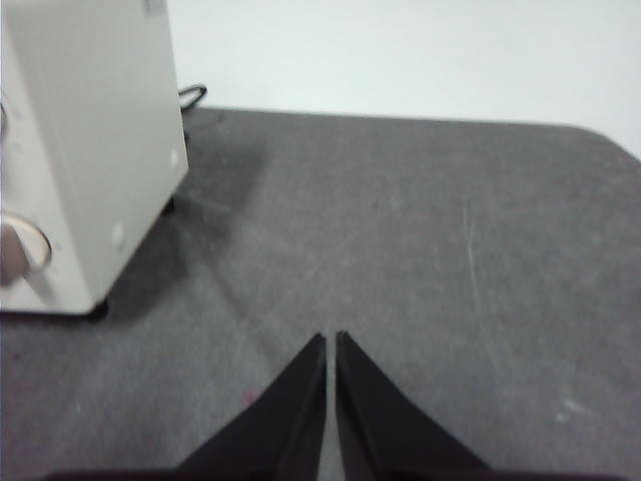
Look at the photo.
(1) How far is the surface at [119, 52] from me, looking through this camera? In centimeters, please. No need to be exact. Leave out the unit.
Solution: 28
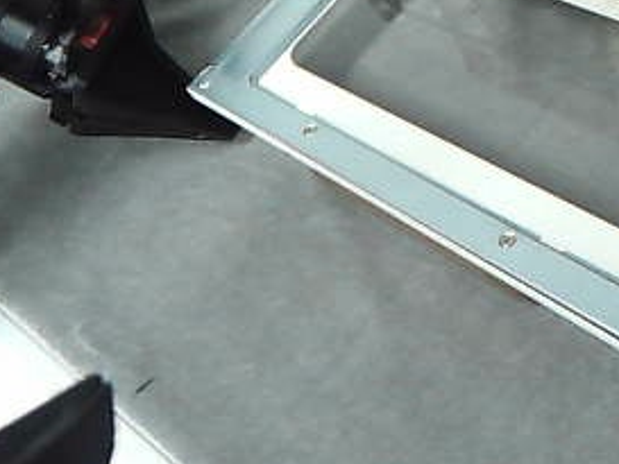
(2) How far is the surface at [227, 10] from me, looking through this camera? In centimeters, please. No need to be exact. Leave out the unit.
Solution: 60
